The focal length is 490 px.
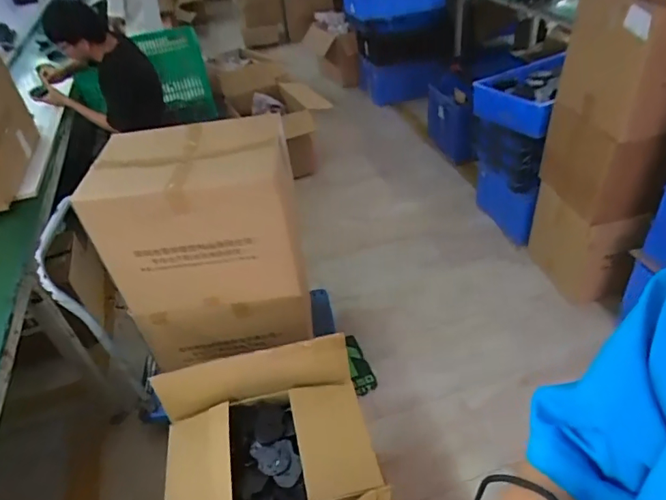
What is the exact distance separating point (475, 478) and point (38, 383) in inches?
58.28

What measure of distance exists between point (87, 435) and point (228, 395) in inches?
36.21

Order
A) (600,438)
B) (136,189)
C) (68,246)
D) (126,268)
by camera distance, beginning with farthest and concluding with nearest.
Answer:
1. (68,246)
2. (126,268)
3. (136,189)
4. (600,438)

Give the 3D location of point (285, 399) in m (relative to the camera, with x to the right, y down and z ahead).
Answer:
(-0.131, 0.414, 1.352)

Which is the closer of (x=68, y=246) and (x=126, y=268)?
(x=126, y=268)

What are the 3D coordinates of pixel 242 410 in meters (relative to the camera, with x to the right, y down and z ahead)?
(-0.233, 0.414, 1.259)

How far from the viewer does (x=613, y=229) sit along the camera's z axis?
1825 mm

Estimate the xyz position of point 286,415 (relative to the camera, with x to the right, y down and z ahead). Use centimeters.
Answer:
(-12.3, 43.6, 128.7)

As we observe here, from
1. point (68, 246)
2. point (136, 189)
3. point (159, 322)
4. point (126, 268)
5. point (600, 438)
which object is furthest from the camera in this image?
point (68, 246)

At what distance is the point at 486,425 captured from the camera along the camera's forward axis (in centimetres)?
167.0

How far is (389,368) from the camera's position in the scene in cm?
201.0

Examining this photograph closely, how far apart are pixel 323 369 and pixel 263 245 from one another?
1.220 ft

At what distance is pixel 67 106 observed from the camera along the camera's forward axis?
2231 millimetres

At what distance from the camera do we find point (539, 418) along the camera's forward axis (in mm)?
375

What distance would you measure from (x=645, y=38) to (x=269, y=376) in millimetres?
1534

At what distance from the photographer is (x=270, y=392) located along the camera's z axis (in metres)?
1.32

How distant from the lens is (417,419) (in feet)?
5.67

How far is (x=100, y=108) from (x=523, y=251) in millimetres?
2234

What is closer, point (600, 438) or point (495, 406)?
point (600, 438)

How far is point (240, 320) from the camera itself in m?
1.51

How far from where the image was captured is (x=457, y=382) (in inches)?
75.62

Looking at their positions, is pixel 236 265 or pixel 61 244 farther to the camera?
pixel 61 244

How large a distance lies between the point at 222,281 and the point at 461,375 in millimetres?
1084
